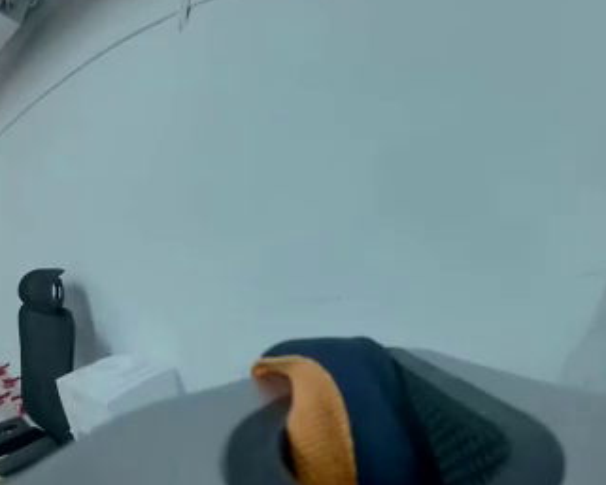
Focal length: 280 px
What's nearer the camera in this picture, the surface at (142,140) or the surface at (591,78)?
the surface at (591,78)
What's the range from the camera to the surface at (435,240) (metres)?
approximately 0.625 m
Roughly how far is the surface at (454,99) from the surface at (269,165) in the actual scene (metres)?
approximately 0.527 m
Between the surface at (454,99) and the surface at (269,165), which is at greater depth?
the surface at (269,165)
Report the depth value at the surface at (520,16). Measure in metres.
approximately 0.493 m
